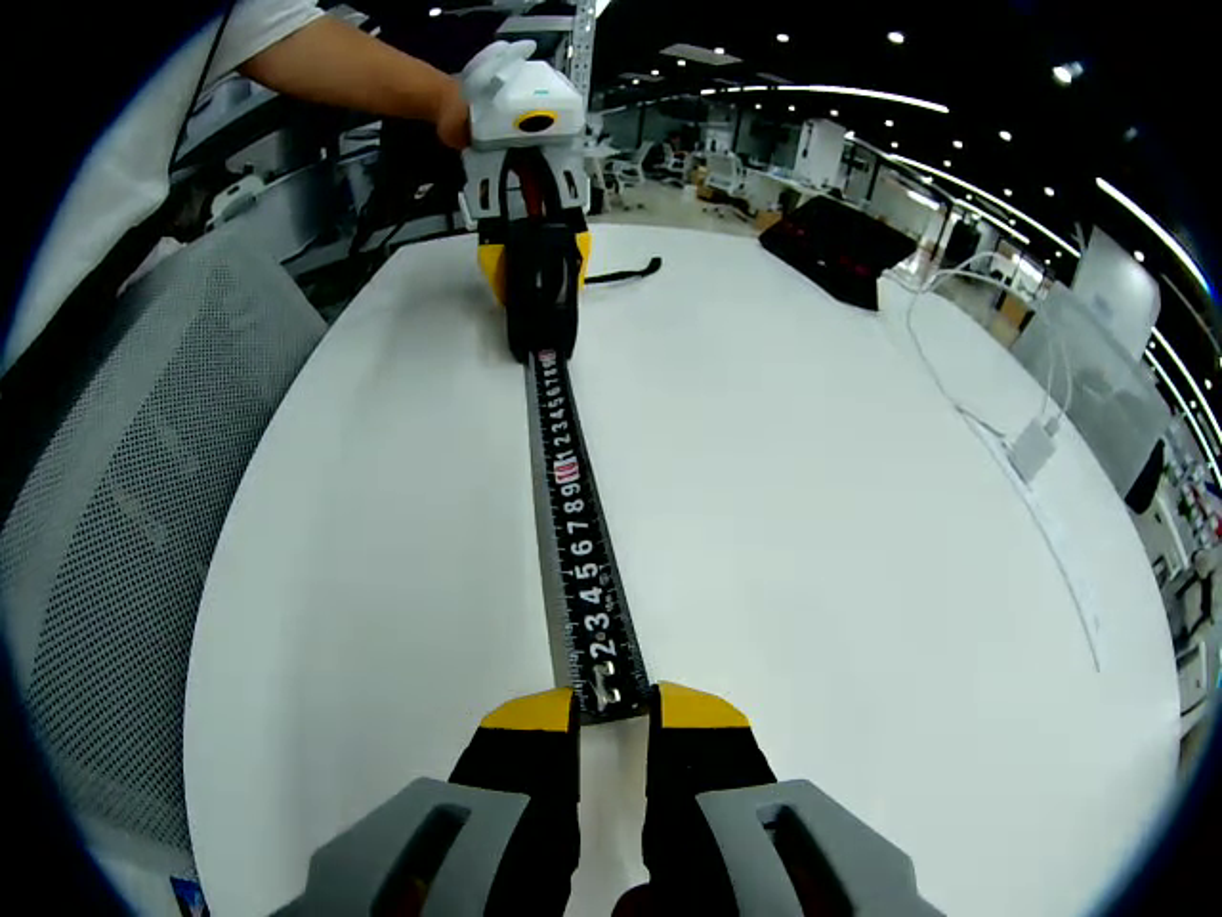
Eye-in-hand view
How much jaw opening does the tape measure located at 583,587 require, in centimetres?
Close to 3 centimetres.

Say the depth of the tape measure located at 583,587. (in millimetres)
Roughly 140 millimetres.

